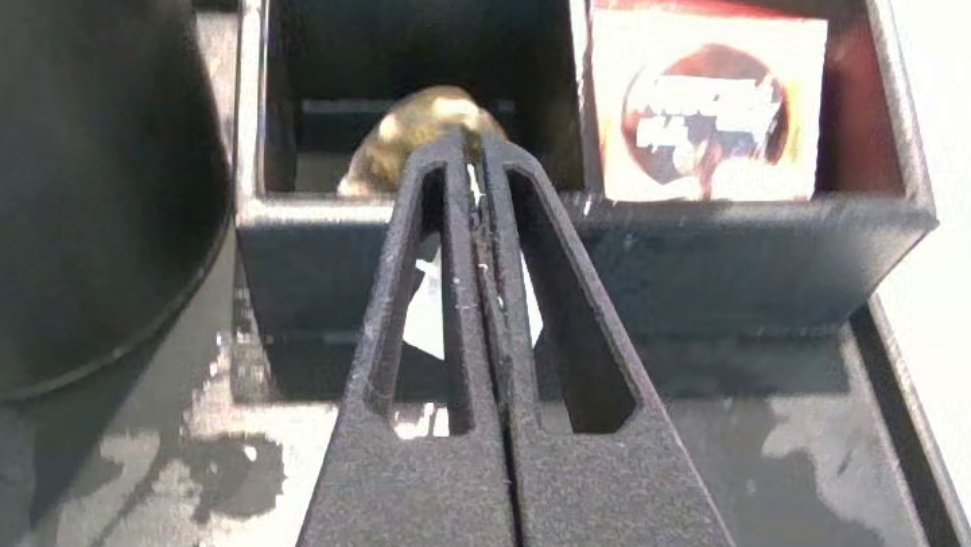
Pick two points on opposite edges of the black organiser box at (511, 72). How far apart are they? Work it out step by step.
True size ≈ 16.4 cm
Edges: (240, 72), (902, 72)
Size in the image = 902 - 240 = 662 px
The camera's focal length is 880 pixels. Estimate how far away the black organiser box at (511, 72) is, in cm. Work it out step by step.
Depth = focal length * true size / size in the image = 880 * 16.4 / 662 = 21.8 cm
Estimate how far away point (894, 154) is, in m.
0.22
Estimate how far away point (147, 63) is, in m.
0.19
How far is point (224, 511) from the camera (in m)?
0.22
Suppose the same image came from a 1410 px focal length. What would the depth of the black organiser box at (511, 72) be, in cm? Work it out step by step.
Depth = focal length * true size / size in the image = 1410 * 16.4 / 662 = 34.9 cm
